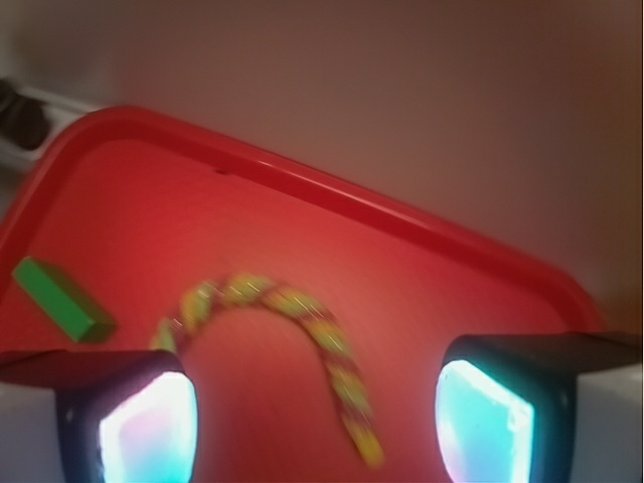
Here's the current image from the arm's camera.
[INFO] the surface at [484, 322] depth from viewpoint: 21.8cm
[INFO] distance from camera to the surface at [215, 399]: 19.5cm
[INFO] 3D distance between the surface at [215, 399] and the surface at [484, 322]: 18.0cm
